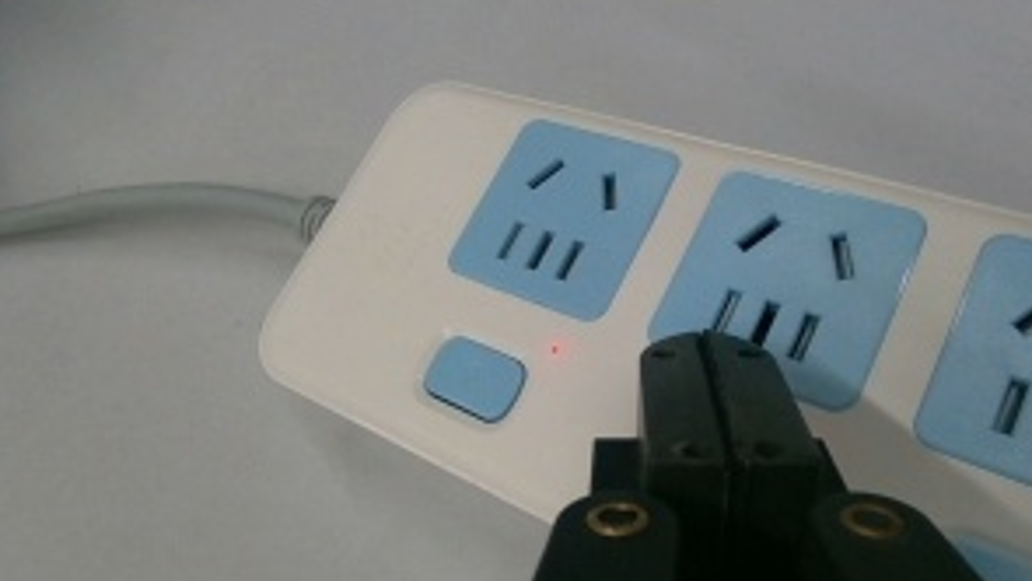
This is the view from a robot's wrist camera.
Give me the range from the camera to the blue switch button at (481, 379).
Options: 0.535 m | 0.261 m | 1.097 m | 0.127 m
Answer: 0.127 m
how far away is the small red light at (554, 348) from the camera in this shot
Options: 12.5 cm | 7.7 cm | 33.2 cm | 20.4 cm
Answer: 12.5 cm
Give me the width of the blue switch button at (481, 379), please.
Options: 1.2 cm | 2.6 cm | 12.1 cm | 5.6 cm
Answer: 1.2 cm
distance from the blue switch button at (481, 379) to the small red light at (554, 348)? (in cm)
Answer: 1.4 cm
